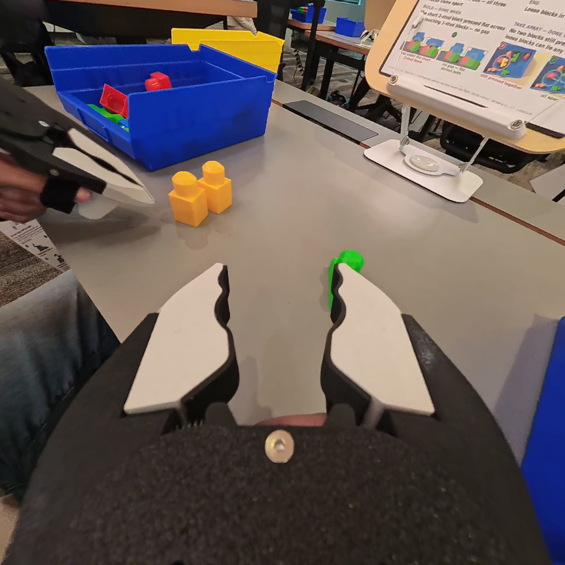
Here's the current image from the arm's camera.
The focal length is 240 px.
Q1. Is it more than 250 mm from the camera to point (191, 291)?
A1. No

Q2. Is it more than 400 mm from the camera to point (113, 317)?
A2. No

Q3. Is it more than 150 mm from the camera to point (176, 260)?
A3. Yes

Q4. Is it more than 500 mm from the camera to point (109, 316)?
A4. No

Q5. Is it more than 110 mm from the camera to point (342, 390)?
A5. No

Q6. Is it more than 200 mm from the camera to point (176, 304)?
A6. No

